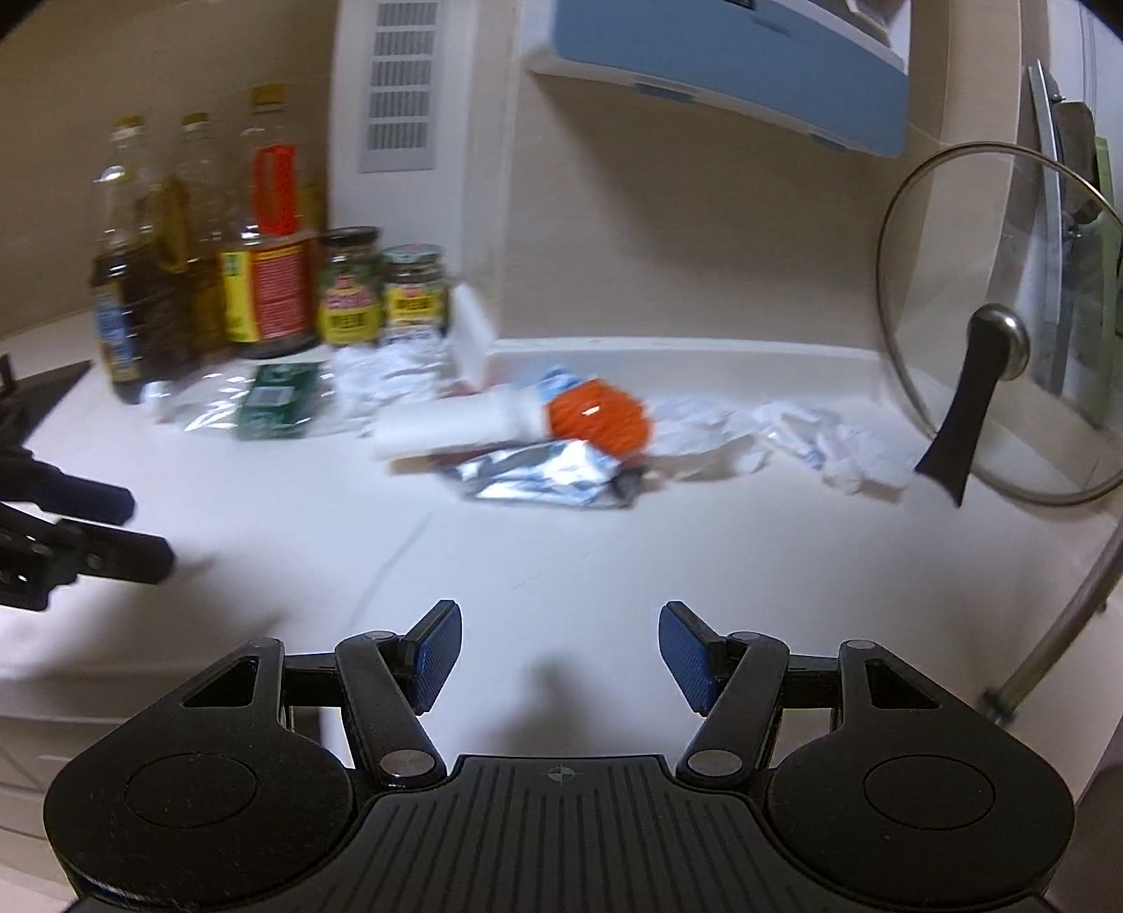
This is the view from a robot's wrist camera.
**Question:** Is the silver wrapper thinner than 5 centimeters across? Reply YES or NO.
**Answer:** YES

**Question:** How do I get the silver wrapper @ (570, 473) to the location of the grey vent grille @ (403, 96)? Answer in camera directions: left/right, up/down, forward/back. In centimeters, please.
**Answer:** left: 16.6 centimeters, then up: 39.5 centimeters, then forward: 11.1 centimeters

